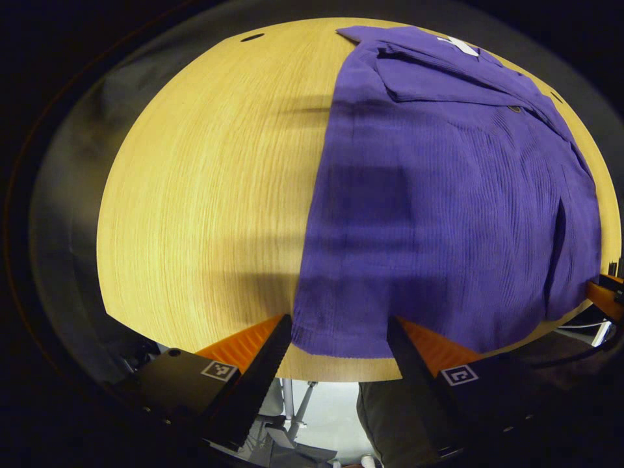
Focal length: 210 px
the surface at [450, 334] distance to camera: 124 mm
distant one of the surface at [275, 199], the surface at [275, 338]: the surface at [275, 199]
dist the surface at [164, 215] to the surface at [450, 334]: 313 mm
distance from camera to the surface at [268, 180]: 170 mm
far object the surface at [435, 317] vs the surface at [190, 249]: the surface at [190, 249]
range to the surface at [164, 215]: 193 mm
